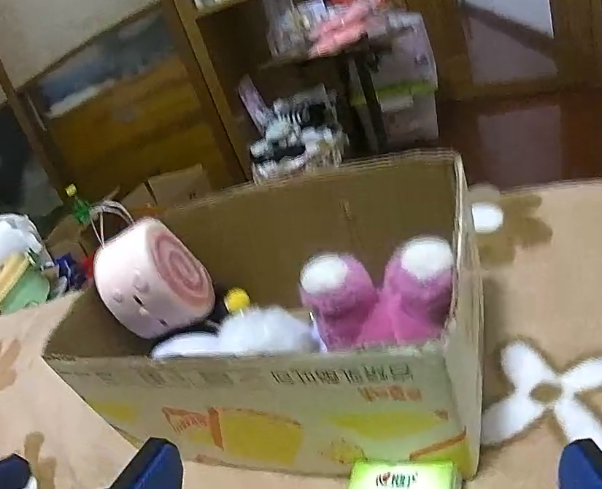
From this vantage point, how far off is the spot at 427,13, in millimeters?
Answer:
Approximately 1595 mm.
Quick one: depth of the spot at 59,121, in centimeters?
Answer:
Close to 143.5 cm.
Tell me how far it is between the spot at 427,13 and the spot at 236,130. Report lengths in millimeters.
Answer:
My estimate is 925 mm.
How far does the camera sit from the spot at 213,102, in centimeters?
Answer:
I'd say 128.9 cm.
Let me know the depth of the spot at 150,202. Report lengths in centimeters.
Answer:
139.2 cm from the camera.
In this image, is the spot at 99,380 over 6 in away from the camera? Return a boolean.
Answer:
true
